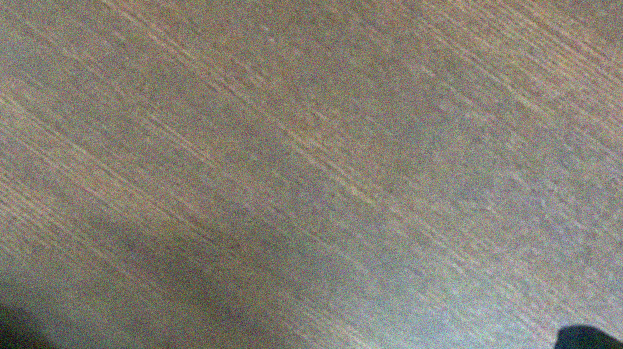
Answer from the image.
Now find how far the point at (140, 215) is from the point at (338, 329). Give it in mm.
99 mm
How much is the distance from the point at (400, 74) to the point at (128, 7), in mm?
124 mm
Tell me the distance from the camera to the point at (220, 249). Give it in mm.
330 mm
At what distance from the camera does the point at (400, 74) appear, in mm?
332 mm
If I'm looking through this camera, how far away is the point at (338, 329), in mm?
335 mm
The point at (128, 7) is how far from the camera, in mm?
321 mm
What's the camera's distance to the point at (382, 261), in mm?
335 mm
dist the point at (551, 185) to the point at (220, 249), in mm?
145 mm
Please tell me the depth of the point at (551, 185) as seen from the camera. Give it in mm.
339 mm
